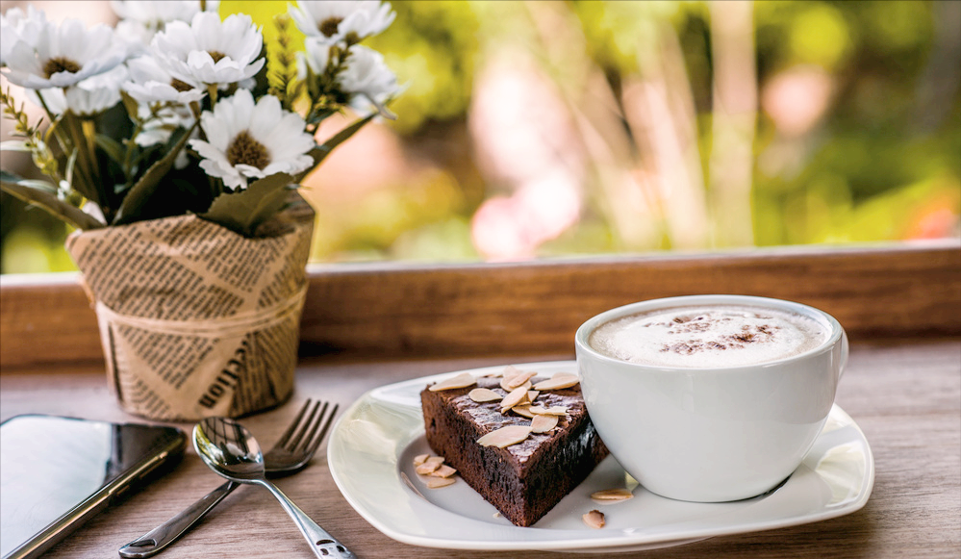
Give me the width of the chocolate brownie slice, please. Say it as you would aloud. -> Sixty-nine millimetres
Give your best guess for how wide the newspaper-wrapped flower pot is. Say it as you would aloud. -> Ninety-seven millimetres
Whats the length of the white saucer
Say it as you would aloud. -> One hundred ninety-nine millimetres
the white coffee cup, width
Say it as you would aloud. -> Eighty-seven millimetres
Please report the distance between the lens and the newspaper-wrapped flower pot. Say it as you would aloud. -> Four hundred fifty-four millimetres
